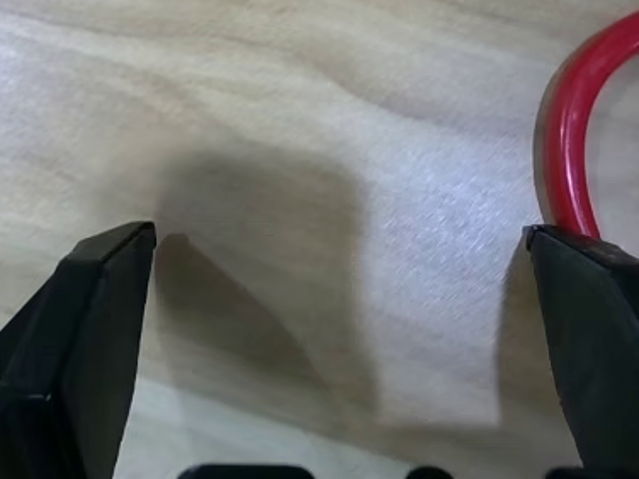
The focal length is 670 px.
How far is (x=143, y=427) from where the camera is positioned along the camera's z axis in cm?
13.9

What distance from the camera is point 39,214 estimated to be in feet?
0.45

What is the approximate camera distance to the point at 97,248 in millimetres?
107

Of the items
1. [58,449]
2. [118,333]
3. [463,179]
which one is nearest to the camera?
[58,449]

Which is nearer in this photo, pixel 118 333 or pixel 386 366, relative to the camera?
pixel 118 333

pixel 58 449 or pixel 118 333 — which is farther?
pixel 118 333

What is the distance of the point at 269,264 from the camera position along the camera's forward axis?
13.6 centimetres

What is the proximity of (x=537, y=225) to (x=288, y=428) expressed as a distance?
64 mm

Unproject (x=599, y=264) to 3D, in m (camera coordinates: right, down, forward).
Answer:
(0.042, 0.004, 0.102)

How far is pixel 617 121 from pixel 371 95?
4.9 cm

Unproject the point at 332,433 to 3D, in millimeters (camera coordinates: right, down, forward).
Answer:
(2, 39, 137)

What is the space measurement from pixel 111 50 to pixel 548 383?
0.366 feet

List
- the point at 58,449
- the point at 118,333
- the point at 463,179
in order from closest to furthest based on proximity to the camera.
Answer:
the point at 58,449, the point at 118,333, the point at 463,179

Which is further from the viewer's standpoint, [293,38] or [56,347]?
[293,38]

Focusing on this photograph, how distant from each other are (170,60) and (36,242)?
0.155 feet

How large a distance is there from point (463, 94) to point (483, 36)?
0.01 meters

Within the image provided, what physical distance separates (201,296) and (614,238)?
83 mm

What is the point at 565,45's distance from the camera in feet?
0.43

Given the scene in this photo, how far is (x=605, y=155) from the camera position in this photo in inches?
5.23

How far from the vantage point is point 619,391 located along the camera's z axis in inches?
3.61

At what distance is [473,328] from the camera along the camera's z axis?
0.14 meters

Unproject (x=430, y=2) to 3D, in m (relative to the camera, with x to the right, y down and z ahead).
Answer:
(0.022, -0.048, 0.133)

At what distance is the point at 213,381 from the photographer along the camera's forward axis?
13.8 centimetres
